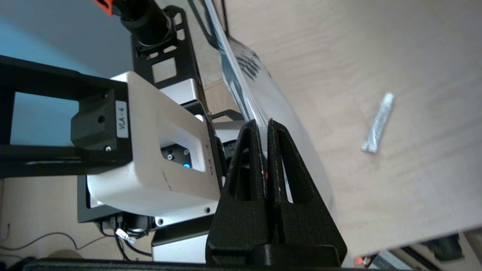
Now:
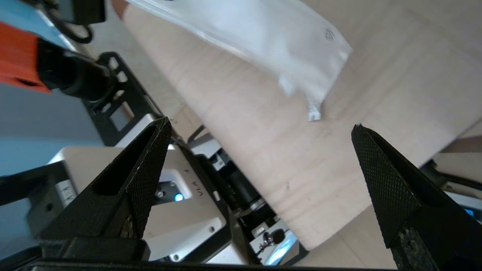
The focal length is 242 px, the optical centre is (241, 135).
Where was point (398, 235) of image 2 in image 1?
on the gripper
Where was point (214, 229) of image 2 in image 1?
[210, 211]
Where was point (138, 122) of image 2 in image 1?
[179, 82]
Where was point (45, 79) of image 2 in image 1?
[115, 4]
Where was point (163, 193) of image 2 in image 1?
[172, 157]
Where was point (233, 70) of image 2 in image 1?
[307, 74]
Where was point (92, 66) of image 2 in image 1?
[160, 12]
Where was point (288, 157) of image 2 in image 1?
[327, 173]
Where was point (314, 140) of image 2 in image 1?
[358, 168]
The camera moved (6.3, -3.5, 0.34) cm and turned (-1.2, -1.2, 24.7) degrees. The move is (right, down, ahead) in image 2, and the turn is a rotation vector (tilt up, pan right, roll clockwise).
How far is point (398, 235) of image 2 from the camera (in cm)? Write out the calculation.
In image 1: it moves with the camera, so can't triangulate
Depth by eye ≈ 8.2 cm
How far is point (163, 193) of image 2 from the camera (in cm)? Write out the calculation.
In image 1: (172, 157)
Lens distortion: small
Without the rotation = (172, 157) rotated by (1.2, 1.2, -24.7) degrees = (192, 177)
Shift in x = 192 - 163 = 29 px
Pixels from centre = 192 - 241 = -49 px
Depth = (focal length · move right - pixels from centre · move ahead) / shift = (242 · 6.3 - (-49) · 0.34) / 29 = (1524.6 - (-16.66)) / 29 = 1541.26 / 29 = 53.1 cm
